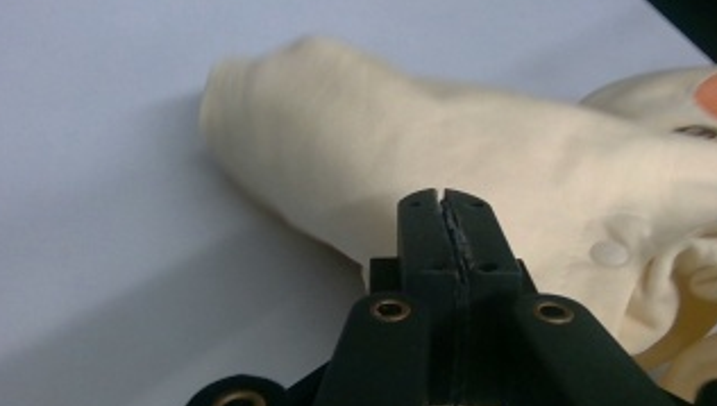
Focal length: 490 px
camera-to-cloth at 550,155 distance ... 149 mm
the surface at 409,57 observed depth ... 282 mm
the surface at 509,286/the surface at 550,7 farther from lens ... the surface at 550,7
